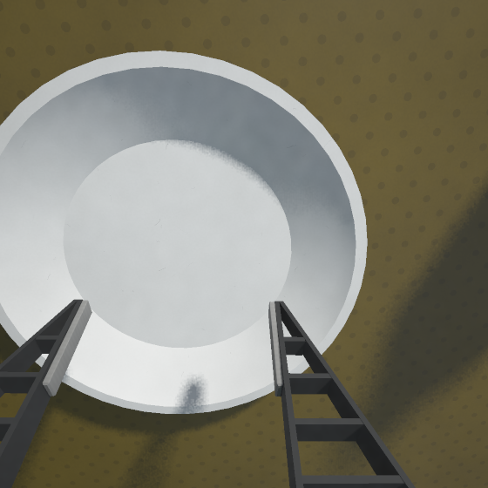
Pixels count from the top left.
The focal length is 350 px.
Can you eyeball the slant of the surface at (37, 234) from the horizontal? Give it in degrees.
27

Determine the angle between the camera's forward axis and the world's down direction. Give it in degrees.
22

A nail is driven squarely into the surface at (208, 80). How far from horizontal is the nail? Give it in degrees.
56

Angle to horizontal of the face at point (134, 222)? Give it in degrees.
0

